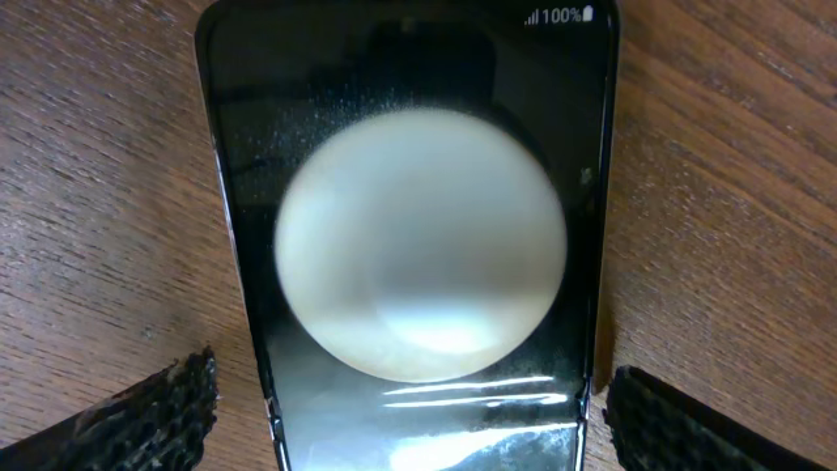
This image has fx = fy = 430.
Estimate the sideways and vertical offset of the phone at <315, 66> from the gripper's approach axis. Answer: 2 centimeters to the left; 7 centimeters up
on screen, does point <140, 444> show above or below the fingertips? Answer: below
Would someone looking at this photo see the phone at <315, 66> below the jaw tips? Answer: no
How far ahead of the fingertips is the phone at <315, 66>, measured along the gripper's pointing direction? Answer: 1 centimeter
